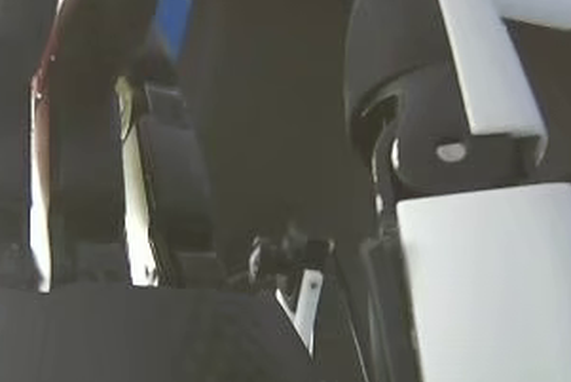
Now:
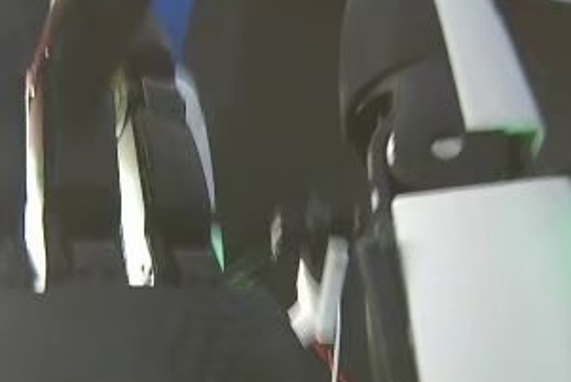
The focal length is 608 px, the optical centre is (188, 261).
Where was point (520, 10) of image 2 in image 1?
hidden
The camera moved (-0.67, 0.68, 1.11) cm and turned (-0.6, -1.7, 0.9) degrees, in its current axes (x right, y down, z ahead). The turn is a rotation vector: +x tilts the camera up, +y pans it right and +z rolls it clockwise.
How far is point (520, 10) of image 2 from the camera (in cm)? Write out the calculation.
In image 1: hidden, so can't triangulate
Depth by eye ≈ 82.4 cm
